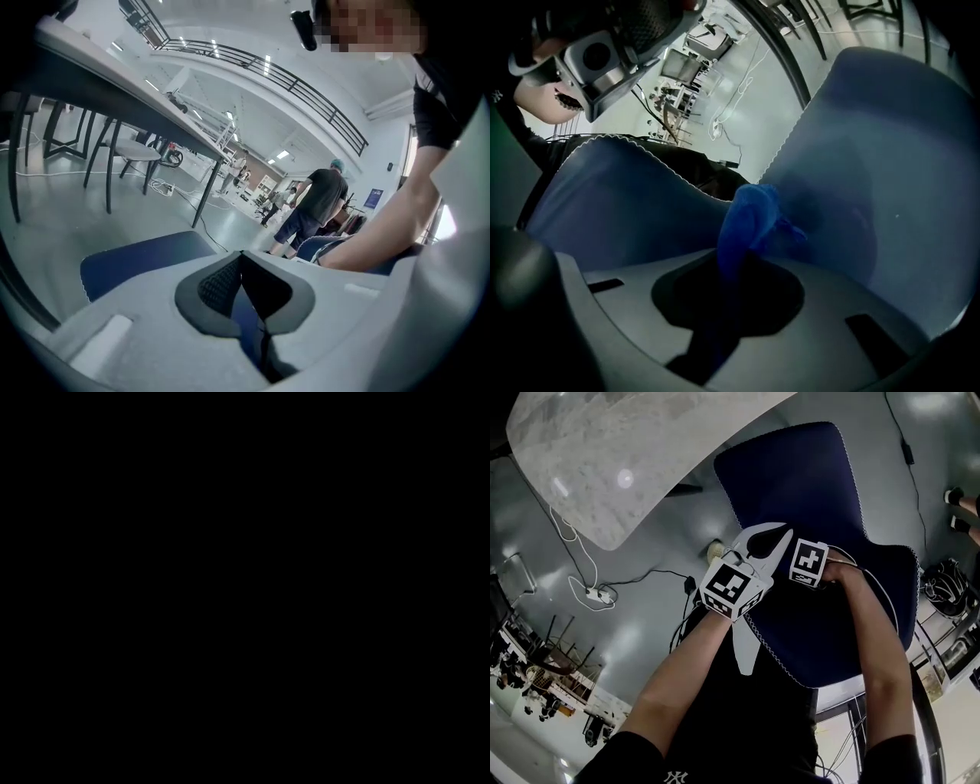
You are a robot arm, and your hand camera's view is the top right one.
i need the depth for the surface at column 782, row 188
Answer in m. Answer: Approximately 0.155 m.
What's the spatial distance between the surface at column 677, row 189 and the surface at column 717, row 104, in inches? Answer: Approximately 66.4 in.
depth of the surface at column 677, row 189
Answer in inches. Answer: Approximately 5.6 in.
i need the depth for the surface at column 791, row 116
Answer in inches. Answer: Approximately 22.8 in.
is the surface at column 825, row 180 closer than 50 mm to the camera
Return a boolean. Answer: False
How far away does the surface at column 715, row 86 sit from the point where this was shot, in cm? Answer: Approximately 151.5 cm.
